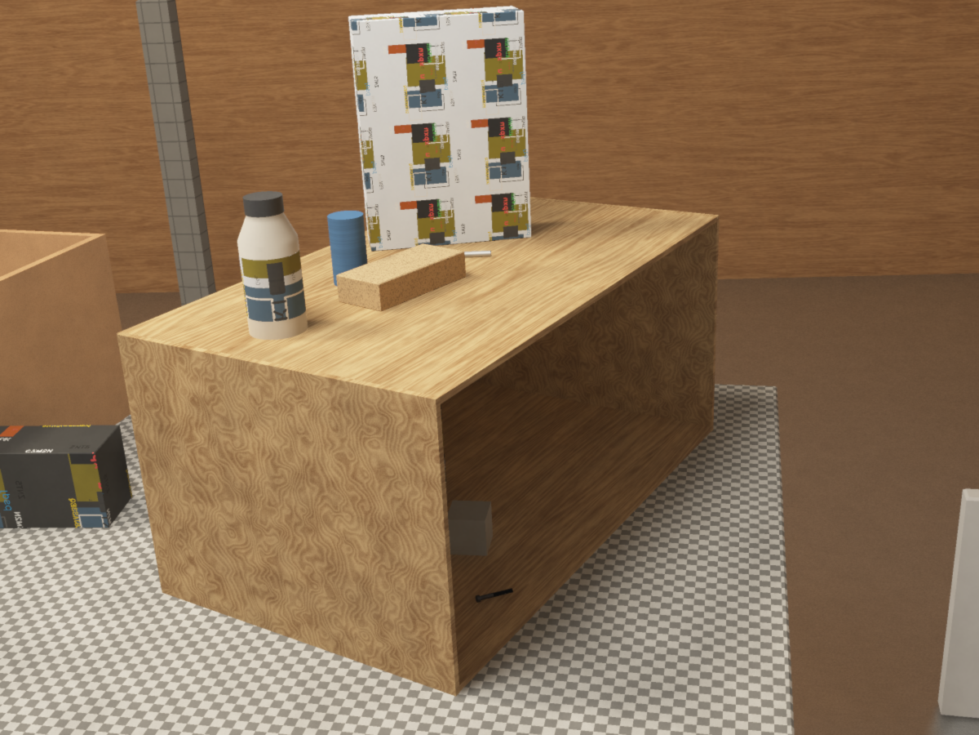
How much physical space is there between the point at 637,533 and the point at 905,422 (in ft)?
6.76

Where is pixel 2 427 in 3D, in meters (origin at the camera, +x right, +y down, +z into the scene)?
(-0.492, 0.060, 1.174)

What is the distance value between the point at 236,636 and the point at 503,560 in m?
0.24

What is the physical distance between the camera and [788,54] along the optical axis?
3.79 m

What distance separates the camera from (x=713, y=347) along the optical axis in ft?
4.08

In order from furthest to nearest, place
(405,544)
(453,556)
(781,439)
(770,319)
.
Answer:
(770,319)
(781,439)
(453,556)
(405,544)

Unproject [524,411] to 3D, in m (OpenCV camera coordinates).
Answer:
(0.040, 0.050, 1.341)

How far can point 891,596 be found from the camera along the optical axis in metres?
2.22

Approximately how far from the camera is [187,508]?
0.97 m

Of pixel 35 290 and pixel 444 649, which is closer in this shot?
pixel 444 649

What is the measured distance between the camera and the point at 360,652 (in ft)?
3.00

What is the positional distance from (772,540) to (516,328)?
1.111 feet

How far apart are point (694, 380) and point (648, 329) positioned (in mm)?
75

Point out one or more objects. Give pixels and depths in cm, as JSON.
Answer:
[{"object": "cylinder", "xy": [347, 241], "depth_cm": 100.9}, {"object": "bolt", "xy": [493, 594], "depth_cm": 98.1}]

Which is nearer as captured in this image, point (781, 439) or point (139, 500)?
point (139, 500)

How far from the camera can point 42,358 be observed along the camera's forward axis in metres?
1.24

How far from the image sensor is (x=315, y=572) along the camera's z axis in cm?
90.8

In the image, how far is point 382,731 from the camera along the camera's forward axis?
840 millimetres
